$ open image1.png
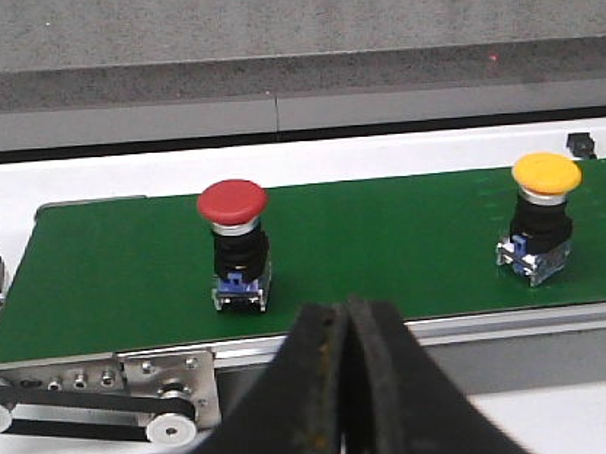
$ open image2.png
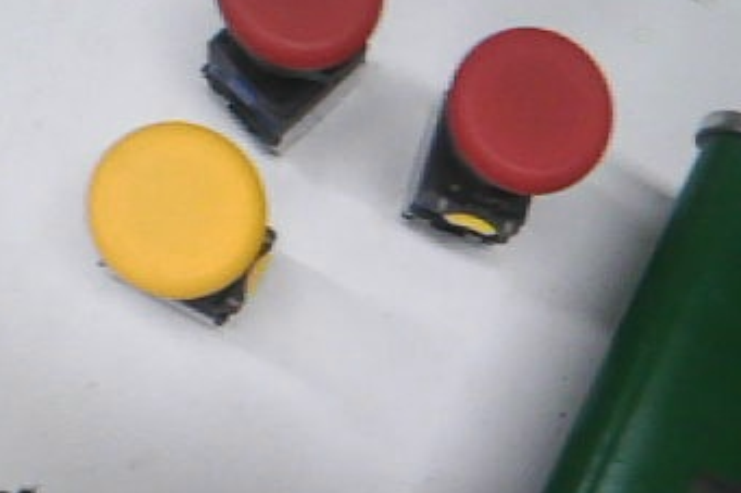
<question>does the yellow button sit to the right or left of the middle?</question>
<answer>Left</answer>
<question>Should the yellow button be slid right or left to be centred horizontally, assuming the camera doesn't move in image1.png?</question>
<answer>Left</answer>
